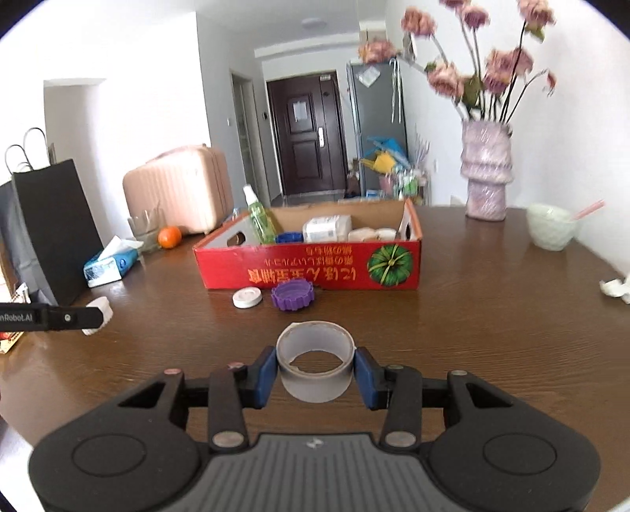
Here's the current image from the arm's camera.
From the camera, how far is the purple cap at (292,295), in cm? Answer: 36.2 centimetres.
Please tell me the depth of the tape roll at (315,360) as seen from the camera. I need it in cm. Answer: That's 27.7 centimetres.
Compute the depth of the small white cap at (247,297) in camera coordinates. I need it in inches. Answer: It's roughly 15.6 inches from the lens.
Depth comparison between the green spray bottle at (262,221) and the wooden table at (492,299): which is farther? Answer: The green spray bottle, by depth.
